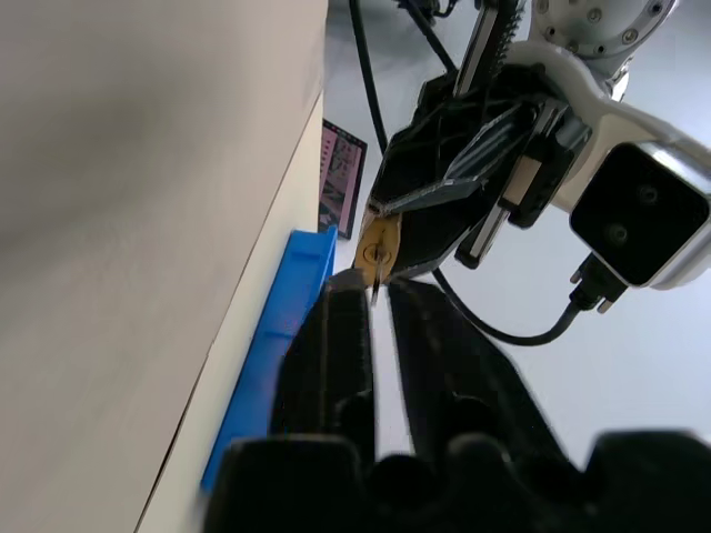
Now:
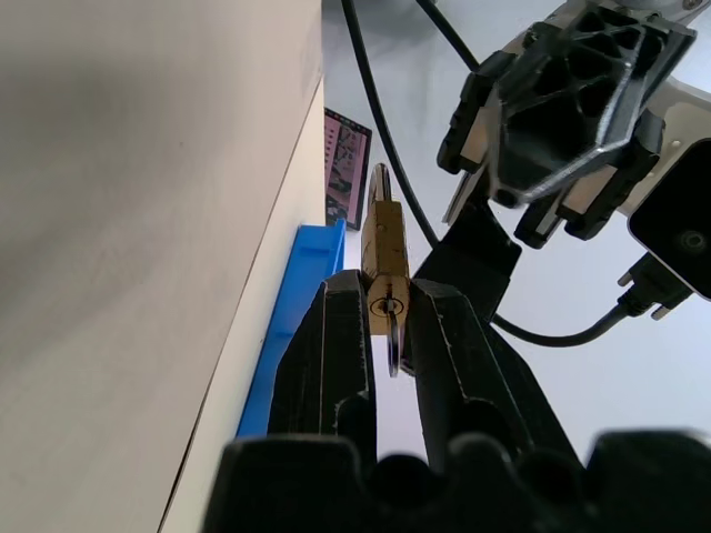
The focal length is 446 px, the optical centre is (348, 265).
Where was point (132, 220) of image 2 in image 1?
[142, 206]
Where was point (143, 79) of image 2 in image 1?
[162, 76]
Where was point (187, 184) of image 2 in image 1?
[193, 178]
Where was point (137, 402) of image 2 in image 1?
[133, 382]
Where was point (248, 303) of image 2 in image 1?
[240, 300]
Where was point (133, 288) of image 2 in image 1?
[138, 271]
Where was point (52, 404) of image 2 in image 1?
[59, 372]
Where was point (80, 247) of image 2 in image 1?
[95, 226]
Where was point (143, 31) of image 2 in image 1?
[166, 33]
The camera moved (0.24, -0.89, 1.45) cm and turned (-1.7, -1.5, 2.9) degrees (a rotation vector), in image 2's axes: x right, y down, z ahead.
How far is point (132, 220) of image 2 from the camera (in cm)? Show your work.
Same point in image 1: (142, 206)
Lens distortion: small
Without the rotation = (142, 206) rotated by (1.7, 1.5, -2.9) degrees = (152, 203)
Parallax in x = 152 - 132 = 20 px
Pixels from centre = 152 - 348 = -196 px
Depth = (focal length * move right - pixels from centre * move ahead) / parallax = (446 * 0.24 - (-196) * 1.45) / 20 = (107.04 - (-284.2)) / 20 = 391.24 / 20 = 19.6 cm
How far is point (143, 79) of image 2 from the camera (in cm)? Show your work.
Same point in image 1: (162, 76)
Lens distortion: small
Without the rotation = (162, 76) rotated by (1.7, 1.5, -2.9) degrees = (164, 72)
Parallax in x = 164 - 143 = 21 px
Pixels from centre = 164 - 348 = -184 px
Depth = (focal length * move right - pixels from centre * move ahead) / parallax = (446 * 0.24 - (-184) * 1.45) / 21 = (107.04 - (-266.8)) / 21 = 373.84 / 21 = 17.8 cm
